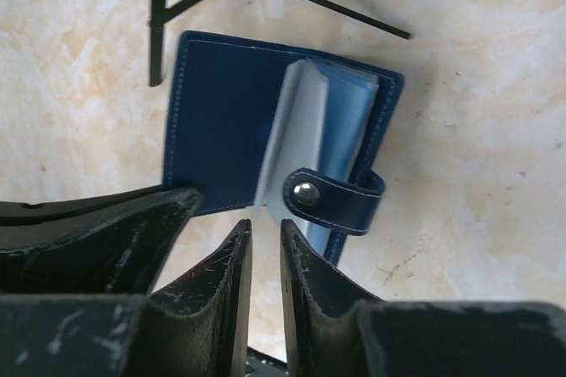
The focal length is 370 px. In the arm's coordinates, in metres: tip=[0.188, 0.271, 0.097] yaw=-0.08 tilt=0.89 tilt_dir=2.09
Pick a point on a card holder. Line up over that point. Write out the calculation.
Card holder: at (282, 109)
Where the gripper would land: (348, 191)
Gap right in the picture ≈ -0.024 m
Gap up in the picture ≈ 0.047 m
Picture right, in the arm's axes = (cos(yaw), sin(yaw)) = (cos(-0.08), sin(-0.08)) = (0.997, -0.080)
Picture up, in the arm's axes = (-sin(yaw), cos(yaw)) = (0.080, 0.997)
Move = gap right × picture right + gap up × picture up = -0.024 × (0.997, -0.080) + 0.047 × (0.080, 0.997) = (-0.020, 0.049) m
Target = tip + move = (0.188, 0.271) + (-0.020, 0.049) = (0.168, 0.320) m
Distance to move = √((-0.020)² + 0.049²) = 0.053 m
Lined up already (within 0.02 m)? 0.053 ≥ 0.02, so no
